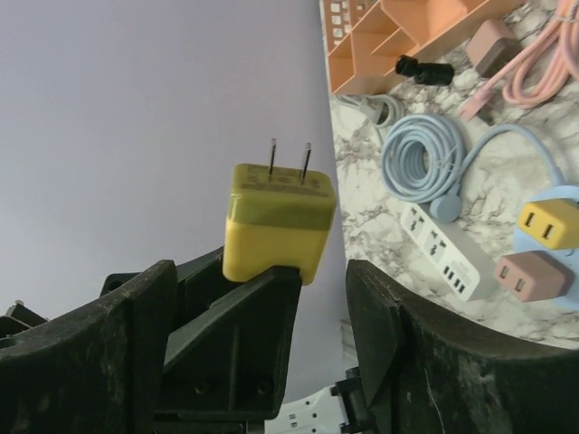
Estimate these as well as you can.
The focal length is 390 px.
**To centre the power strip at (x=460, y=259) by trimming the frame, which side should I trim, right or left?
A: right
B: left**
B

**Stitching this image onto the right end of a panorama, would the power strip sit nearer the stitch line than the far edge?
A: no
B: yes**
A

